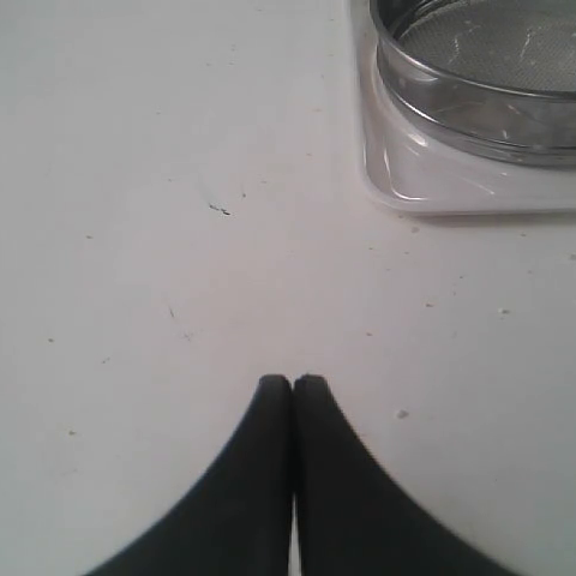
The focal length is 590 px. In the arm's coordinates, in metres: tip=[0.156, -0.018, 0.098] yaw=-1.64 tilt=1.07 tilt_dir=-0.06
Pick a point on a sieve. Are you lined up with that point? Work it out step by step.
Sieve: at (527, 99)
Spot straight below the gripper: (292, 561)
Error right in the picture: about 0.112 m
Error up in the picture: about 0.186 m
Picture right, in the arm's axes = (cos(yaw), sin(yaw)) = (cos(-1.64), sin(-1.64)) = (-0.069, -0.998)
Picture up, in the arm's axes = (-sin(yaw), cos(yaw)) = (0.998, -0.069)
Move = error right * picture right + error up * picture up = 0.112 * (-0.069, -0.998) + 0.186 * (0.998, -0.069) = (0.178, -0.125) m
Target = tip + move = (0.156, -0.018) + (0.178, -0.125) = (0.334, -0.143) m
Length of the move = sqrt(0.178^2 + (-0.125)^2) = 0.218 m
Lined up (within 0.02 m)? 0.218 >= 0.02, so no
